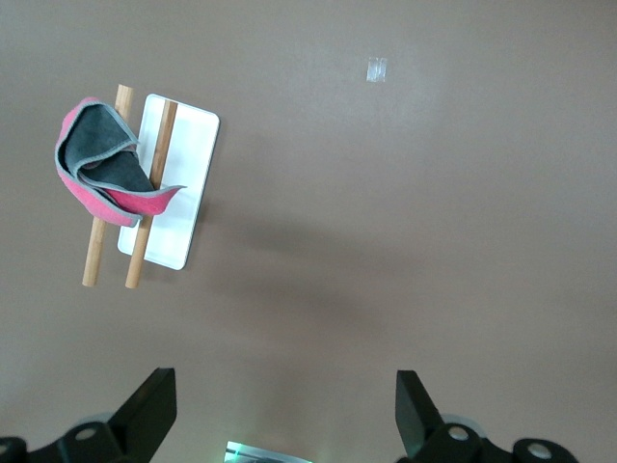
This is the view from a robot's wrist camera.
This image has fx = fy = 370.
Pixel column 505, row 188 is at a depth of 52.7 cm.
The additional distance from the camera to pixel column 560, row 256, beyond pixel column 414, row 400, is 42.0 cm.
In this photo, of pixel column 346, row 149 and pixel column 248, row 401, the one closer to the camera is pixel column 346, row 149.
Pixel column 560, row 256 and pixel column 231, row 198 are 49.0 cm apart.
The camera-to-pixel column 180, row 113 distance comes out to 52.7 cm.
